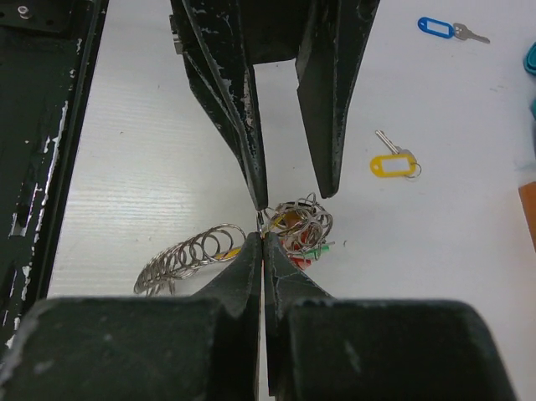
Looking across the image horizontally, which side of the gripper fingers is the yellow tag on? right
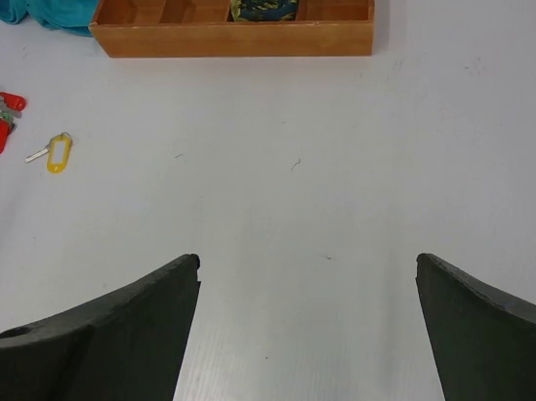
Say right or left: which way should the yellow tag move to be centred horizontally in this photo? right
